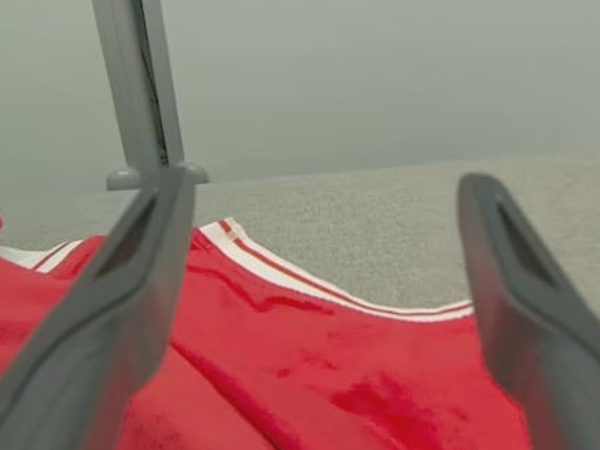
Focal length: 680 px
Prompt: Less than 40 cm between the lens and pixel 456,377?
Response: Yes.

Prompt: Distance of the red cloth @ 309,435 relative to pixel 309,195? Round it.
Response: The segment joining pixel 309,195 and the red cloth @ 309,435 has a length of 22 cm.

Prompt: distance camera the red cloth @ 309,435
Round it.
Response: Relative to the camera, the red cloth @ 309,435 sits at a depth of 21 cm.

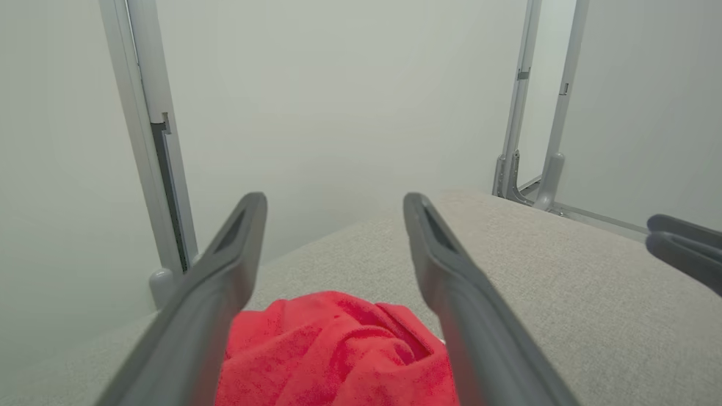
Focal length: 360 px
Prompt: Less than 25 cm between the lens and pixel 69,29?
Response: No.

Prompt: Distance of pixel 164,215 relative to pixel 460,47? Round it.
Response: The segment joining pixel 460,47 and pixel 164,215 has a length of 78 cm.

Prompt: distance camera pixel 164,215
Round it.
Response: Relative to the camera, pixel 164,215 sits at a depth of 57 cm.

